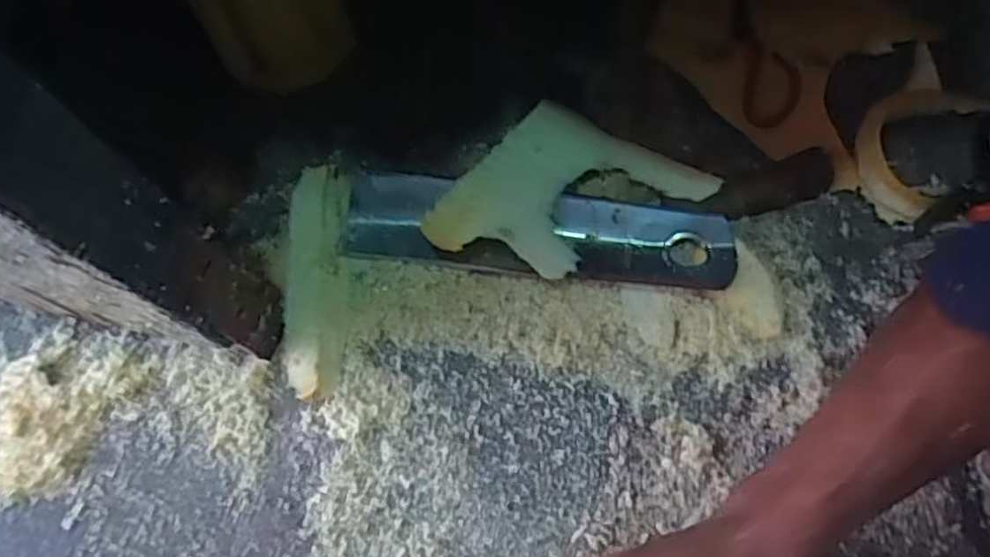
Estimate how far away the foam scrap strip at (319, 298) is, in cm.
55.3
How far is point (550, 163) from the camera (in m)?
0.539
